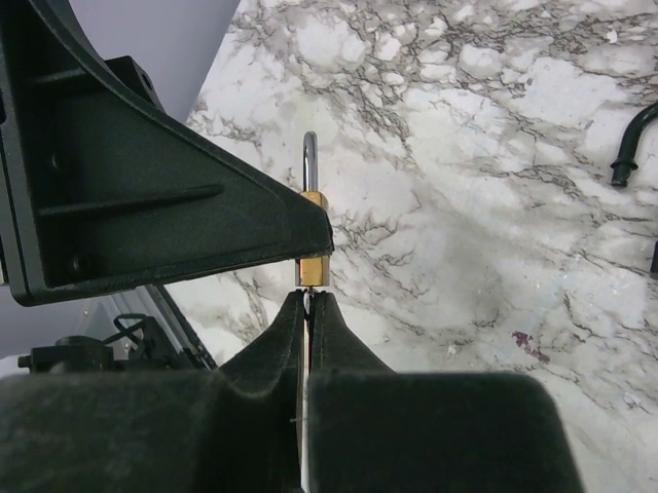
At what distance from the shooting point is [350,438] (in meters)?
0.030

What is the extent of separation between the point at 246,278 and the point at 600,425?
0.324 metres

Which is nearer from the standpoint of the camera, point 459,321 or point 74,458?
point 74,458

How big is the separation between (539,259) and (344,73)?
25.3 cm

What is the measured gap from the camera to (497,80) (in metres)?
0.290

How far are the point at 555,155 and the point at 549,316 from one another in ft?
0.338

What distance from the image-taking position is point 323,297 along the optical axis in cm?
13.4

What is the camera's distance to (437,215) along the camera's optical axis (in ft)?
0.990

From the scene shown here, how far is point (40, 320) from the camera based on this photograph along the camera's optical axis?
64.2 cm

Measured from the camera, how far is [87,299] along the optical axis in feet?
2.205

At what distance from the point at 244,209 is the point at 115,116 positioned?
4.7 centimetres

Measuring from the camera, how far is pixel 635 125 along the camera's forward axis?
0.736 ft

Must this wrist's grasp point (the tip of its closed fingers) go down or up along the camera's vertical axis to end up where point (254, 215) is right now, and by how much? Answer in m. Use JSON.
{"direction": "up", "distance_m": 0.030}

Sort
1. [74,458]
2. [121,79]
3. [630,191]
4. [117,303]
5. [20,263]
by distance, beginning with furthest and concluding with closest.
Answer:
[117,303] → [630,191] → [121,79] → [20,263] → [74,458]

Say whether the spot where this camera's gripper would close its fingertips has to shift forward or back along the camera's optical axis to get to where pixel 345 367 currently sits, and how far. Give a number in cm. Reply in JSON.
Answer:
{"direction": "back", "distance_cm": 7.0}

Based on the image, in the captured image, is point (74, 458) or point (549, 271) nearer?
point (74, 458)

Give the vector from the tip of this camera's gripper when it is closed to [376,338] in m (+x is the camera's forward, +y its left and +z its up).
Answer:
(0.166, -0.041, -0.050)

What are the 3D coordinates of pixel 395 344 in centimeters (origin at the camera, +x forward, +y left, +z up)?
(30.5, -4.8, -7.2)

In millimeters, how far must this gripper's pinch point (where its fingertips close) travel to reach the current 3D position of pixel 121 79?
125

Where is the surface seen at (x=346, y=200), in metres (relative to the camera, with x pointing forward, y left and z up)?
(0.359, -0.013, 0.043)

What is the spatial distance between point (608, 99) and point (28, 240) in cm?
29.8

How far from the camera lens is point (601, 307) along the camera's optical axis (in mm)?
227

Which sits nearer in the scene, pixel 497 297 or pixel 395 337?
pixel 497 297

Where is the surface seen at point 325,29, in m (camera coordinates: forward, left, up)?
(0.418, 0.007, 0.230)

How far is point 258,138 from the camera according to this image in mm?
457

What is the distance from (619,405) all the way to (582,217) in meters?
0.107

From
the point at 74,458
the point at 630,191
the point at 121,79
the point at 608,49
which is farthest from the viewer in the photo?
the point at 608,49
